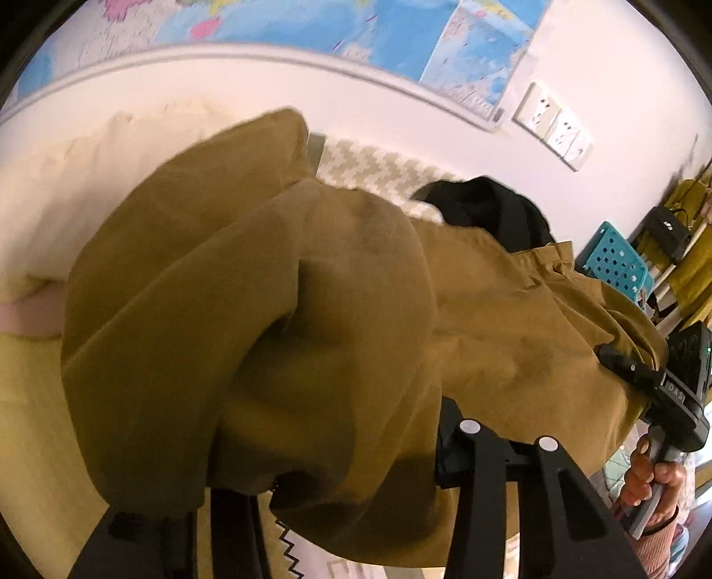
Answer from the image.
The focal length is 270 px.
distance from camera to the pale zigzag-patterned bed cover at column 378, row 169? Approximately 0.350 m.
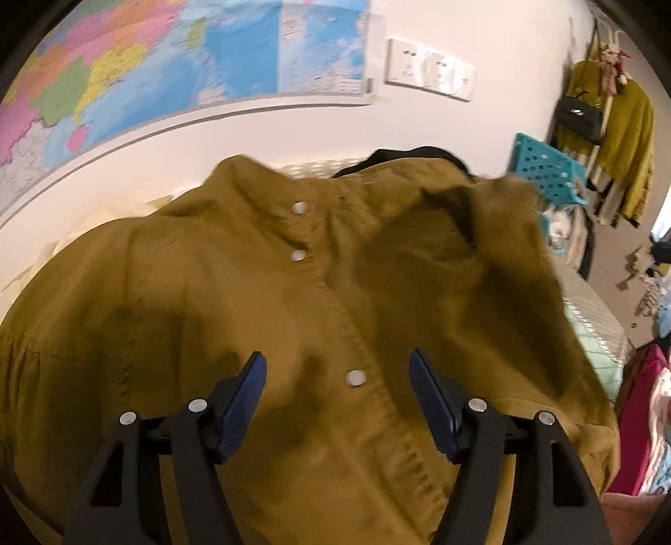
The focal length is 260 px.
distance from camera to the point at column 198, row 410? Approximately 0.068 m.
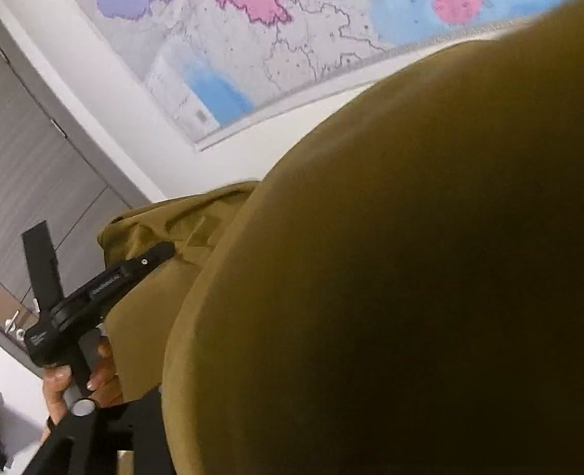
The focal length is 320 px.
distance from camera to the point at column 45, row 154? Approximately 1.048 m.
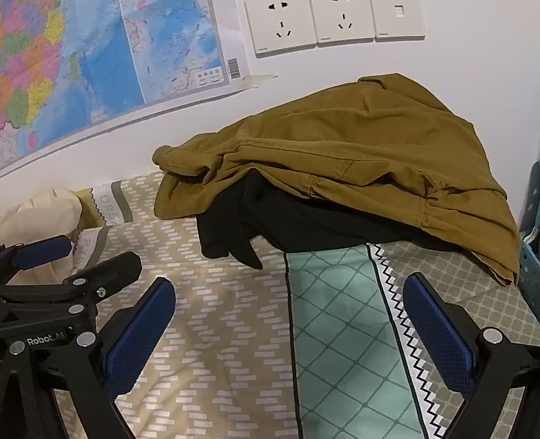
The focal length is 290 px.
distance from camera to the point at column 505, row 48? Approximately 0.242 m.
